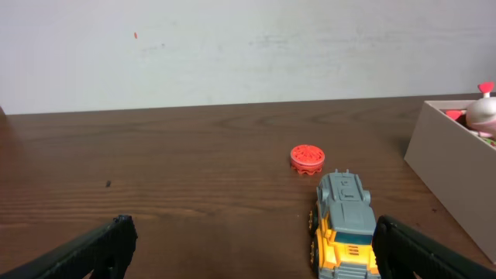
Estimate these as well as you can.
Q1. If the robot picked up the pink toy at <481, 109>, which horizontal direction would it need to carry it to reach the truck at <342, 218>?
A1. left

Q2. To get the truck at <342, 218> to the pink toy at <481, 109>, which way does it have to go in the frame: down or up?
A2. up

